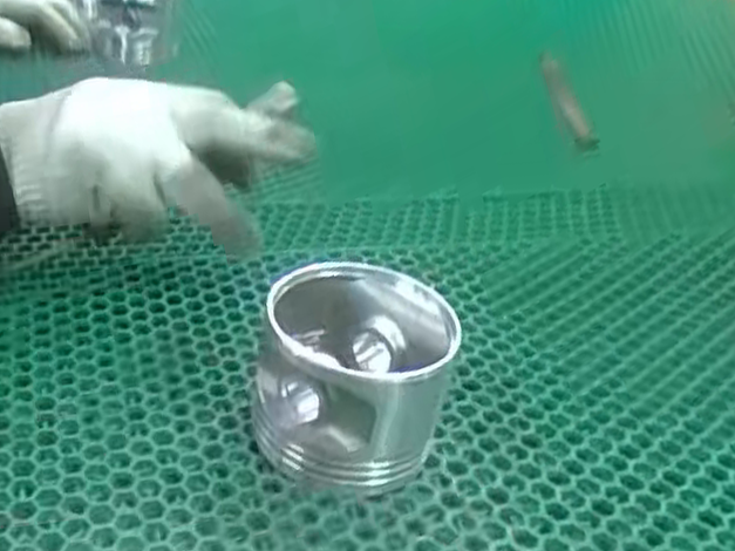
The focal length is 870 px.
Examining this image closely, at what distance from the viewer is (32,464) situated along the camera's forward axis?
1.147 feet

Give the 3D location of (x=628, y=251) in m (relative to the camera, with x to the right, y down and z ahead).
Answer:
(0.156, -0.015, 0.594)

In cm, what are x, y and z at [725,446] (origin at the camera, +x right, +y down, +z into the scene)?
(15.6, 7.8, 44.0)

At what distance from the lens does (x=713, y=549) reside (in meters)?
0.382

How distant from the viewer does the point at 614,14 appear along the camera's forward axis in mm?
1066

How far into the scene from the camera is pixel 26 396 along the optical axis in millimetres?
384

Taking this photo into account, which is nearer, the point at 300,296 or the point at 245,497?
the point at 245,497

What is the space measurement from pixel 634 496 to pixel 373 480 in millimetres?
112

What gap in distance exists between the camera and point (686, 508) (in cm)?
39.9

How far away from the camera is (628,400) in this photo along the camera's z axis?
45.9cm

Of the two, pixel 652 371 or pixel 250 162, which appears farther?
pixel 652 371

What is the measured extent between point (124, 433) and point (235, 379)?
0.207 feet

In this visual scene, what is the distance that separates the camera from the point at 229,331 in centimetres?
44.4

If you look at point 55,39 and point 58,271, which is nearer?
point 58,271

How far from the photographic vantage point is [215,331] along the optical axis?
0.448 m

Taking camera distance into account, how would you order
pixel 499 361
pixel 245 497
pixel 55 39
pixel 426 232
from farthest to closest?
pixel 55 39, pixel 426 232, pixel 499 361, pixel 245 497

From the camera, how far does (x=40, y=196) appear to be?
0.405 meters

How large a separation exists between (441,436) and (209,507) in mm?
113

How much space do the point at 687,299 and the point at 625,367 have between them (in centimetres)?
9.0

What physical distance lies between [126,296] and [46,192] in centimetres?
8.0

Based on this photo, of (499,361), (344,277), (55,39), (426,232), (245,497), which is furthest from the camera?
(55,39)

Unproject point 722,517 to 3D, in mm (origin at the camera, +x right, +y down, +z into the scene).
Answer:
(141, 100, 398)

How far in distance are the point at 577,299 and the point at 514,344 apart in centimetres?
7.3
